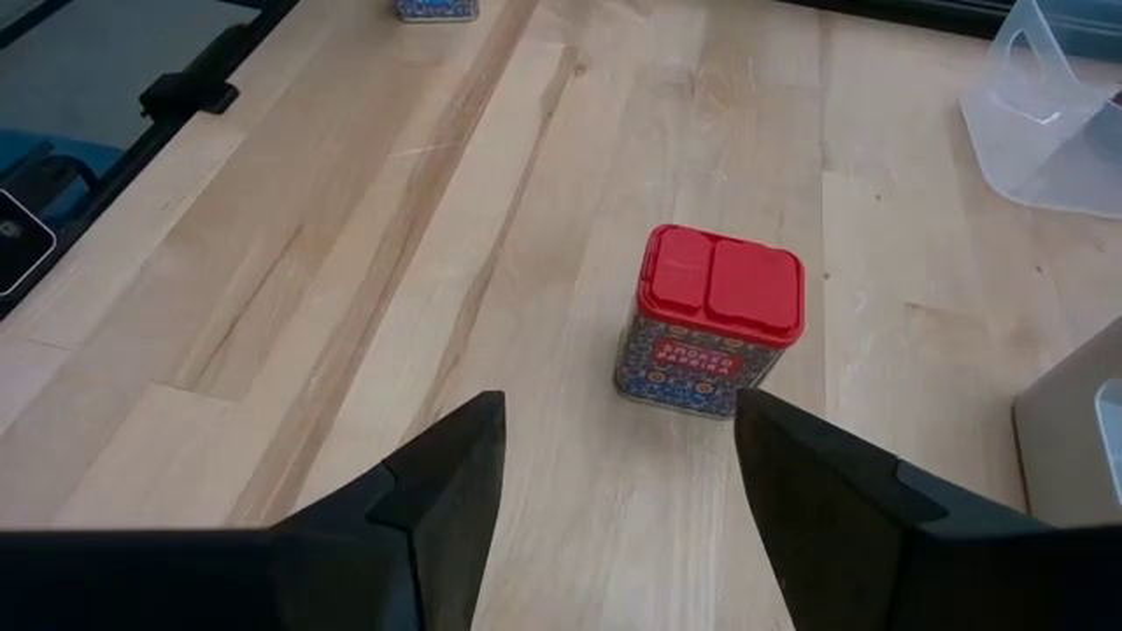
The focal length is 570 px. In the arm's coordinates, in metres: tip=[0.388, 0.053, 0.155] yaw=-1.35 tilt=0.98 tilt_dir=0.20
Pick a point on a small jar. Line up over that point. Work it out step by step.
Small jar: at (714, 325)
Going straight down, the gripper lands at: (576, 580)
Offset right in the picture ≈ 0.050 m
Offset up in the picture ≈ 0.077 m
Picture right, in the arm's axes = (cos(yaw), sin(yaw)) = (cos(-1.35), sin(-1.35)) = (0.219, -0.976)
Picture up, in the arm's axes = (-sin(yaw), cos(yaw)) = (0.976, 0.219)
Move = offset right × picture right + offset up × picture up = 0.050 × (0.219, -0.976) + 0.077 × (0.976, 0.219) = (0.086, -0.032) m
New position = tip + move = (0.388, 0.053) + (0.086, -0.032) = (0.474, 0.021) m
Distance to move = √(0.086² + (-0.032)²) = 0.092 m
Lined up to begin with (within 0.02 m)? 0.092 ≥ 0.02, so no
